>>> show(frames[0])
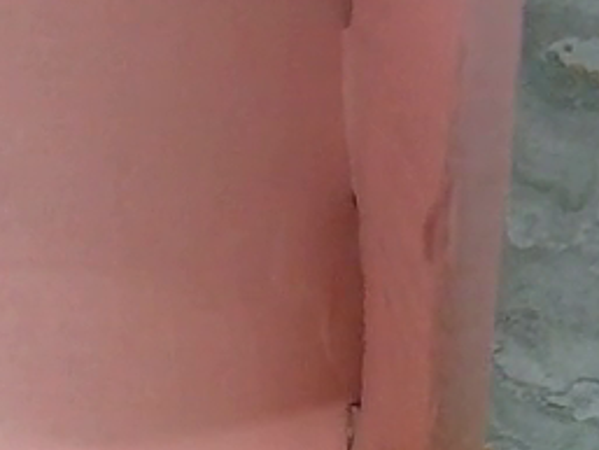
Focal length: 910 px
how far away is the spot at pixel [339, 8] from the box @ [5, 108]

Roughly 3.5 centimetres in a straight line.

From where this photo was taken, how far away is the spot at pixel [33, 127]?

The depth is 9.5 centimetres.

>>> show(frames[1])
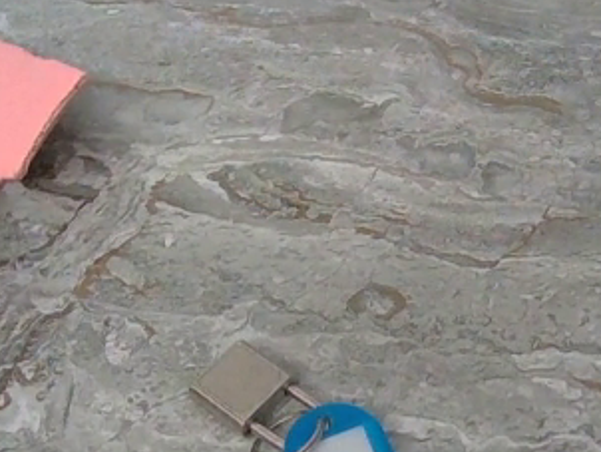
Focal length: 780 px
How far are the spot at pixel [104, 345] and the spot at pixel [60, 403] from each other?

That's roughly 1.8 centimetres.

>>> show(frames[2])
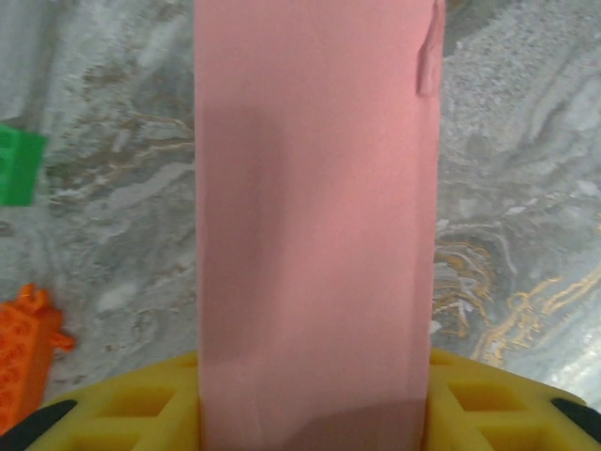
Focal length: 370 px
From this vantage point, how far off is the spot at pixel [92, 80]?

Estimated at 22.9 centimetres.

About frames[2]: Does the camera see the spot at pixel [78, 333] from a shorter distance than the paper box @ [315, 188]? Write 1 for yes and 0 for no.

0

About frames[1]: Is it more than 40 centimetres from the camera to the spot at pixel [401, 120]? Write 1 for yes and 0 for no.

0

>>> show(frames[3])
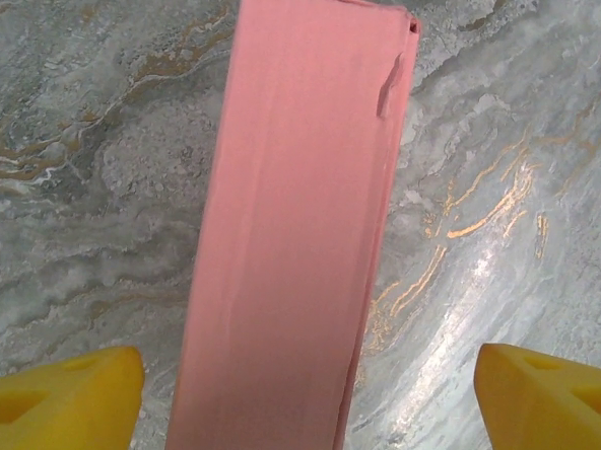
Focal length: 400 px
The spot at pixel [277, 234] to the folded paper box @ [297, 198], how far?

Approximately 1.0 centimetres.

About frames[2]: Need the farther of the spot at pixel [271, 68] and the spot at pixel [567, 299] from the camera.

Looks like the spot at pixel [567, 299].

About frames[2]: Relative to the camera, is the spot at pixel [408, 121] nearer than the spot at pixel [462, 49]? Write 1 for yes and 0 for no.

1

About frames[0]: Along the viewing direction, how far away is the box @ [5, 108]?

9.5 centimetres or so.

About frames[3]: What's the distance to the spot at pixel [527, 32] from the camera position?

Somewhere near 20.0 centimetres.

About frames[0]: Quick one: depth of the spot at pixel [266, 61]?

Around 9.4 centimetres.

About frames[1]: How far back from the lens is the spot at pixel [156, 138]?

That's 25.1 centimetres.

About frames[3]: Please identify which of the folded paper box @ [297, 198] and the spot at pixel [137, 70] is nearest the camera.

The folded paper box @ [297, 198] is nearer the lens.

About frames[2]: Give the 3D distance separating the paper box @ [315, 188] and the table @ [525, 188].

About 15.1 centimetres, straight-line.

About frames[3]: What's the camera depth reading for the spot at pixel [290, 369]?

The camera is 9.7 centimetres from the spot at pixel [290, 369].

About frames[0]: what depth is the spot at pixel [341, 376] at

Depth: 10.6 centimetres.

